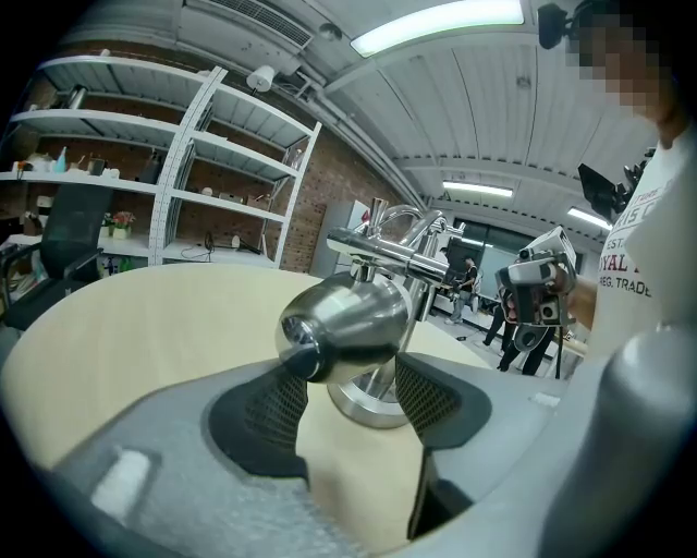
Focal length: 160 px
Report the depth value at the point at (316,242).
About 2.40 m
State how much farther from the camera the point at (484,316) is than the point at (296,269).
About 1.03 m
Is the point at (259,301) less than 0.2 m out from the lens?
No
